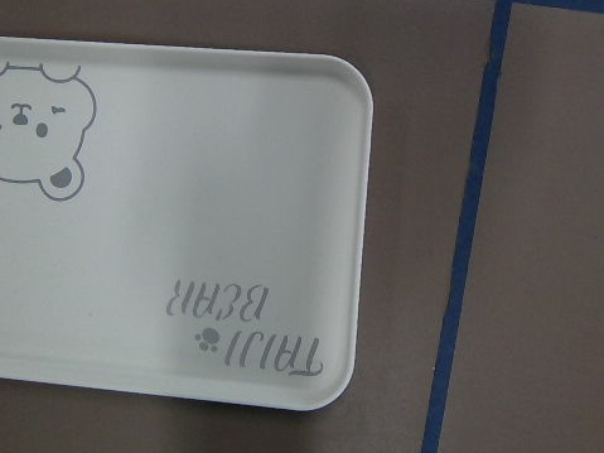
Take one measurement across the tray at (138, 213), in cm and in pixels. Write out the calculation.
True size ~ 22.5 cm
Opposite edges: (123, 390), (143, 45)
Size in the image = sqrt((143 - 123)**2 + (390 - 45)**2) = 346 px
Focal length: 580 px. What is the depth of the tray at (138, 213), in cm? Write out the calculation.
Depth = focal length * true size / size in the image = 580 * 22.5 / 346 = 37.7 cm
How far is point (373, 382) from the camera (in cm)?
37.2
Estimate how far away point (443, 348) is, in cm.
36.9
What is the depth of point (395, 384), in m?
0.371
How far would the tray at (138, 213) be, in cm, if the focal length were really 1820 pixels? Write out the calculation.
Depth = focal length * true size / size in the image = 1820 * 22.5 / 346 = 118.4 cm
